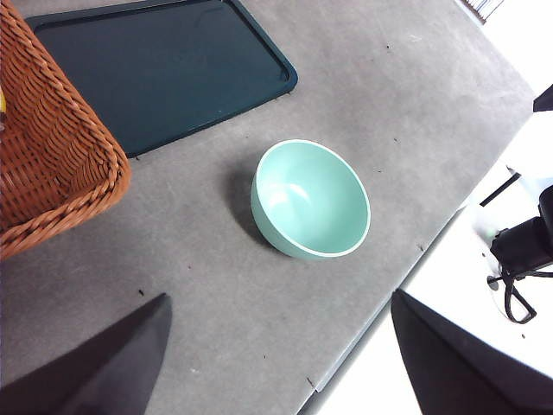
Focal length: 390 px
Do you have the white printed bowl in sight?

no

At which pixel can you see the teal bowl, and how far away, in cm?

(310, 200), 41.7 centimeters

